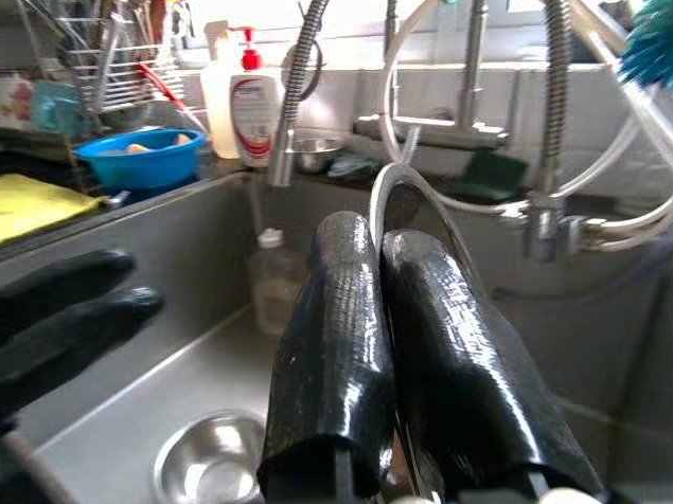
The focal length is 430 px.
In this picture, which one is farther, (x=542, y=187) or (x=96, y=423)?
(x=96, y=423)

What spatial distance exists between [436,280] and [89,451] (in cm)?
56.1

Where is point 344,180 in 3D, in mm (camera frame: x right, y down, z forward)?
(11, -95, 555)

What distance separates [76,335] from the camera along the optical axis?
0.18 meters

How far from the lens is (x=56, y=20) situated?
1.962 feet

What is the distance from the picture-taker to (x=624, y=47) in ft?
0.95

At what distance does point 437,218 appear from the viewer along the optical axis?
0.614 ft

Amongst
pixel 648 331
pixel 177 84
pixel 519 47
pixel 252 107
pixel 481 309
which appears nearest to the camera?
pixel 481 309

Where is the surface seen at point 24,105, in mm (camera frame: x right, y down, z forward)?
(-542, -255, 721)

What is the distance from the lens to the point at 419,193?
169 millimetres

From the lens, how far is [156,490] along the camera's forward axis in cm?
39.7

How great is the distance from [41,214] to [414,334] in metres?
0.56

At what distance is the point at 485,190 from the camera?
456 millimetres

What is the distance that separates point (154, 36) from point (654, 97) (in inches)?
27.31

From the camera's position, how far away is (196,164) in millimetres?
614

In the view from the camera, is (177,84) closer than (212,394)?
No

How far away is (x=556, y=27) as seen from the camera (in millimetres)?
283

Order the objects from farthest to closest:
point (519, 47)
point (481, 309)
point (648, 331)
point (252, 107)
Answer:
point (252, 107) > point (519, 47) > point (648, 331) > point (481, 309)

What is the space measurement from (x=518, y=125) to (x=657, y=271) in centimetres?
19.6

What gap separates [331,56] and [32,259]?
1.526 ft

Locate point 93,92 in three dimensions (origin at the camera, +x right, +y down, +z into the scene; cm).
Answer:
(-36.9, -24.3, 63.1)

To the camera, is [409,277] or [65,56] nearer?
[409,277]

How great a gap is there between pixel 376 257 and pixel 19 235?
0.52 metres
